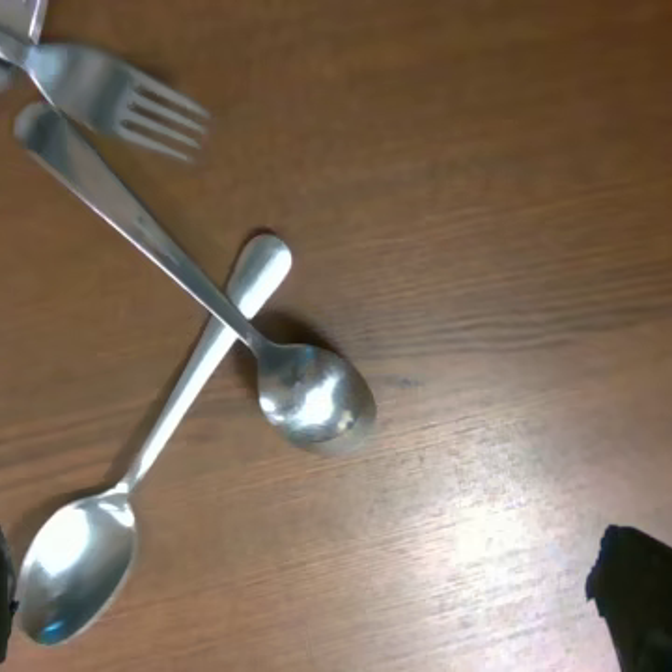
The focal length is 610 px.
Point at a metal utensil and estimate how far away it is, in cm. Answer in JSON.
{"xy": [316, 394], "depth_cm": 25.9}
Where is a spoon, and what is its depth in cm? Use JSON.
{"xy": [79, 559], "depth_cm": 25.9}
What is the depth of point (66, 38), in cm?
21.9
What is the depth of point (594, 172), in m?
0.263
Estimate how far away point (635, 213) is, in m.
0.270
